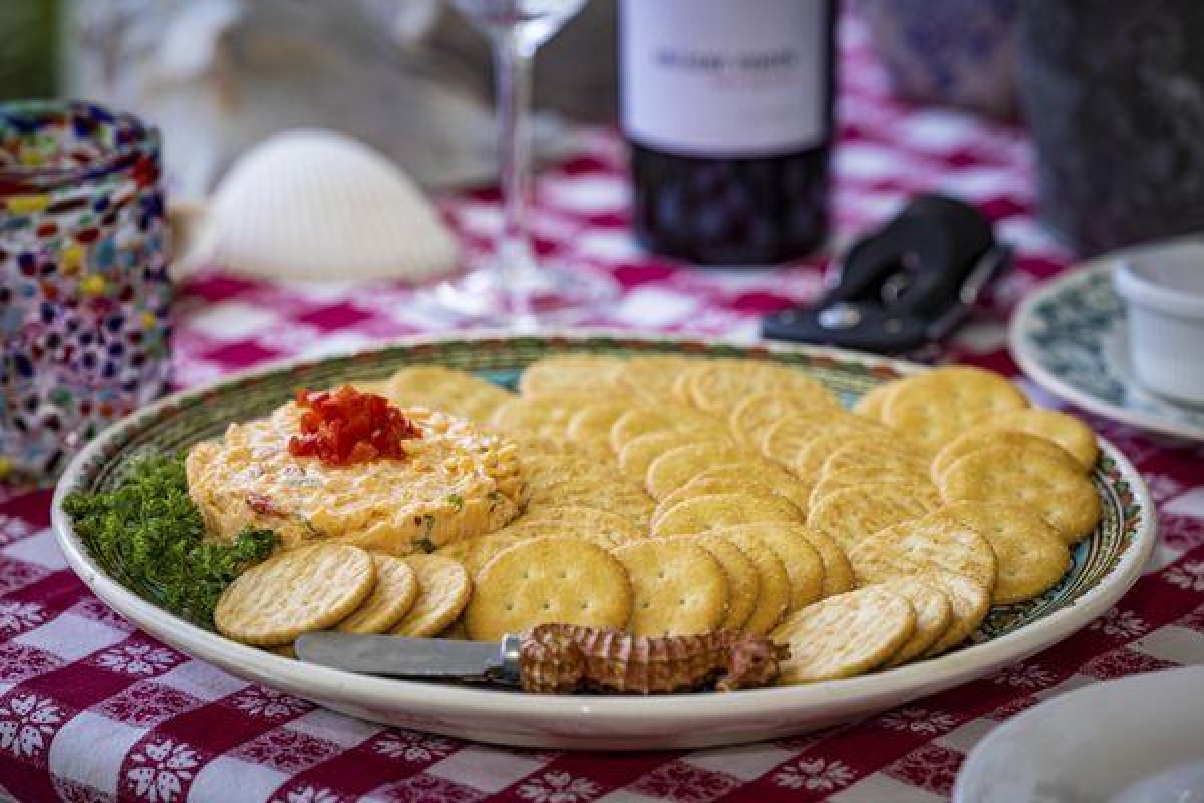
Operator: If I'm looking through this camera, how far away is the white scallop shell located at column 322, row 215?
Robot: 1.367 meters.
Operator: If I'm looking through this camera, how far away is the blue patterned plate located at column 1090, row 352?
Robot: 1.170 meters.
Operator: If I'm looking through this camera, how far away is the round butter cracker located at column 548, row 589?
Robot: 0.890 meters.
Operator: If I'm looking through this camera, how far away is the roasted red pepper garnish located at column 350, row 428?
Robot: 0.953 meters.
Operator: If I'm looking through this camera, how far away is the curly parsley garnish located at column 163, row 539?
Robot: 0.936 meters.
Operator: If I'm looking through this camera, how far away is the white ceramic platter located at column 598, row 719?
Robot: 0.831 meters.
